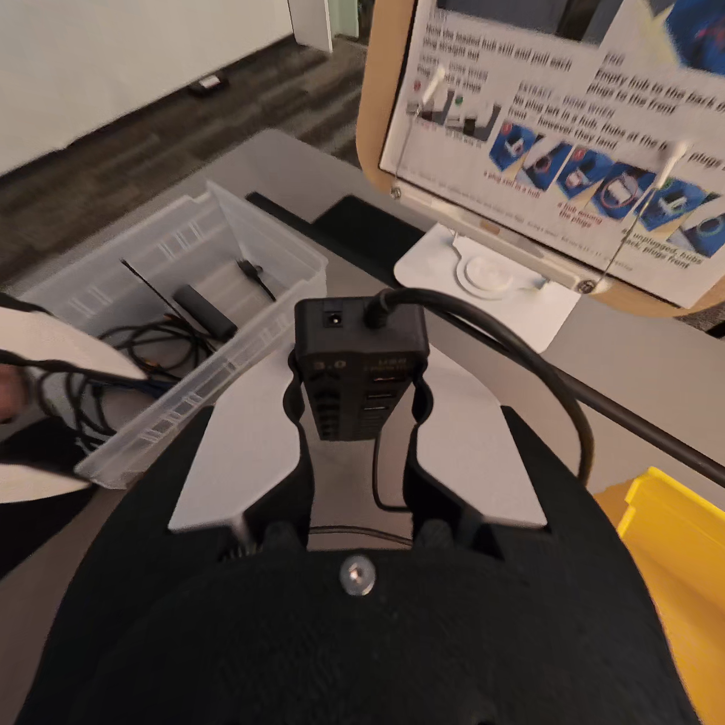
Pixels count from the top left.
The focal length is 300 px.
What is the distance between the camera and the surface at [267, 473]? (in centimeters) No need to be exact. approximately 7 centimeters
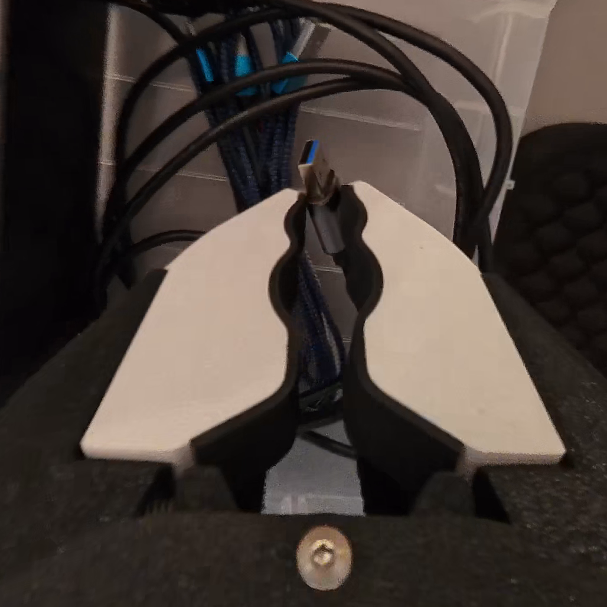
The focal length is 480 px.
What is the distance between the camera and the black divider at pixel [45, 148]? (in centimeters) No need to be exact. approximately 14 centimeters
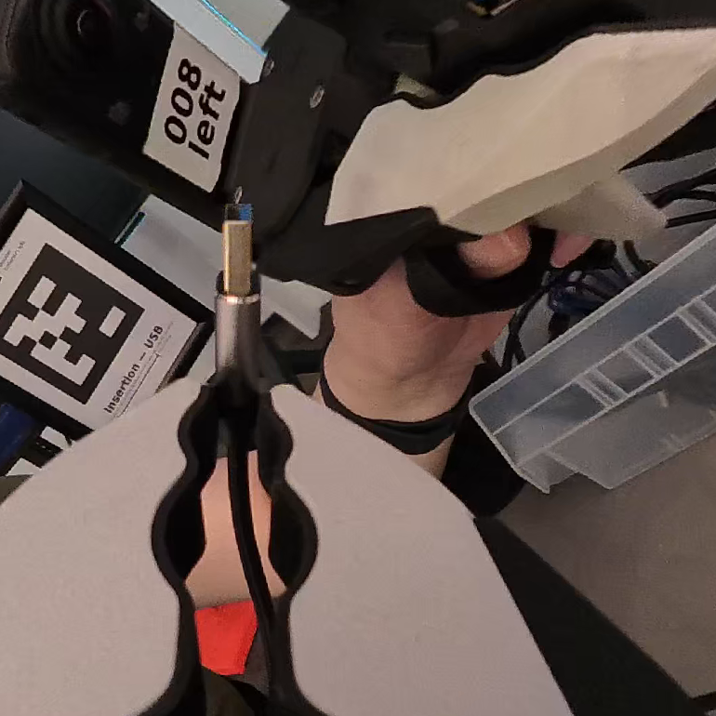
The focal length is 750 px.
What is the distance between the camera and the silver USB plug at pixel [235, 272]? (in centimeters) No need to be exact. approximately 13 centimeters
